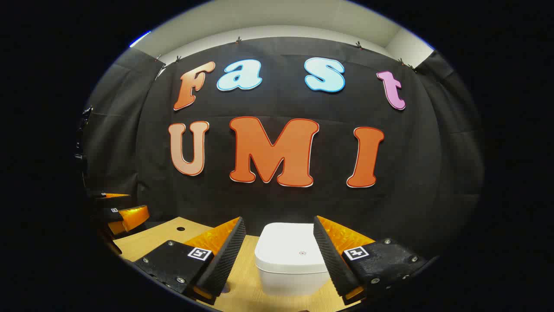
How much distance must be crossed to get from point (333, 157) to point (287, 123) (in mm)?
231

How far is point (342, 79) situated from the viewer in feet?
1.48

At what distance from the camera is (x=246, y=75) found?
1.616 feet

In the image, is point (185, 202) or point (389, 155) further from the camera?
point (185, 202)

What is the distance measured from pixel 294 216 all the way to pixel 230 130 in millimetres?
499

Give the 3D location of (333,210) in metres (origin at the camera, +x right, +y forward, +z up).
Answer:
(0.247, 0.550, -0.254)

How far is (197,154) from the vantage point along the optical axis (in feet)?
1.86

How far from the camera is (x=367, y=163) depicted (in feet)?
1.61

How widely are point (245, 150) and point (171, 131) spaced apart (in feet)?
1.52

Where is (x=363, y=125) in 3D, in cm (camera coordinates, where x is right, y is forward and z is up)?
(34.5, 47.0, 16.3)

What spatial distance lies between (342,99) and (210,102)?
562 millimetres

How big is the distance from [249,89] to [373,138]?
559 mm

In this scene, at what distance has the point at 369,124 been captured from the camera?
18.35 inches

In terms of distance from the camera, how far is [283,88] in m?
0.48

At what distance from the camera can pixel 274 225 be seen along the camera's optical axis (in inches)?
13.78

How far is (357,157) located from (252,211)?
527 millimetres

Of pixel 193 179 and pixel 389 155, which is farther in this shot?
pixel 193 179

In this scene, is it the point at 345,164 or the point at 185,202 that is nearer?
the point at 345,164

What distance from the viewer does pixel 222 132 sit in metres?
0.53

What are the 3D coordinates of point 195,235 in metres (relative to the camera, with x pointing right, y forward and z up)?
(-0.441, 0.540, -0.453)

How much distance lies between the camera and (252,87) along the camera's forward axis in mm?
497
